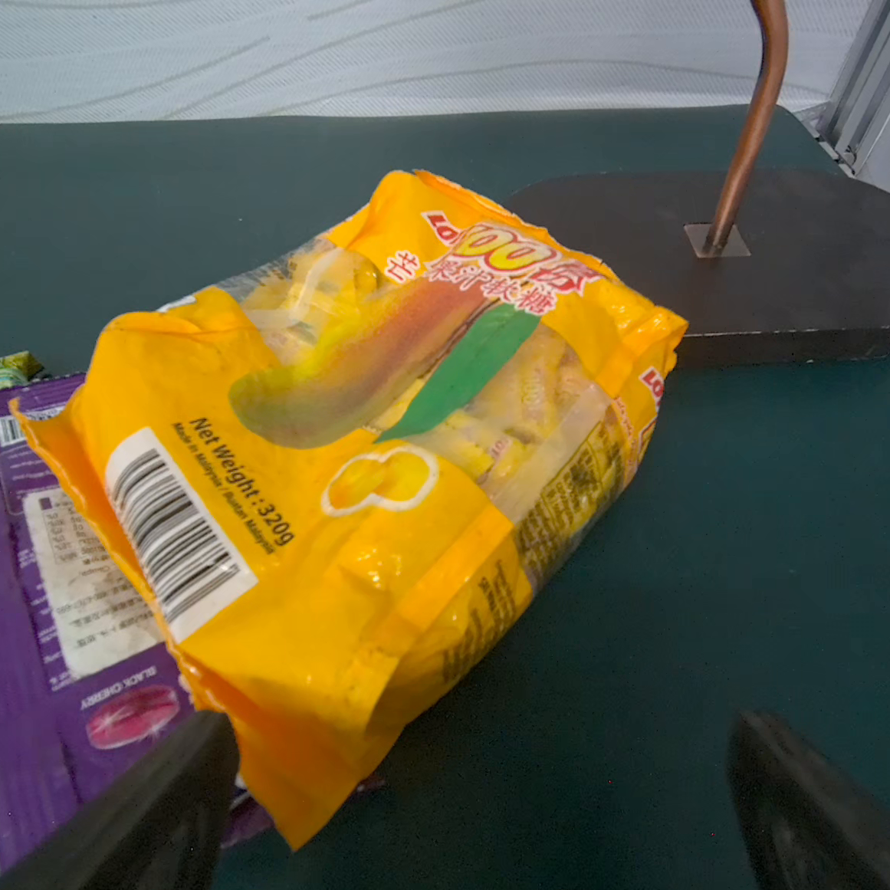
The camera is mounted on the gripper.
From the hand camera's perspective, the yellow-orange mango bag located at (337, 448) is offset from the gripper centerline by 25mm up.
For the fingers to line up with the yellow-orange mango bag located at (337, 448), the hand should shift 39mm to the left.
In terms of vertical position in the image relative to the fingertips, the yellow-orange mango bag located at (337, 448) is further up.
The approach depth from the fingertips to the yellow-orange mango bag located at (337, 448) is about 64mm.
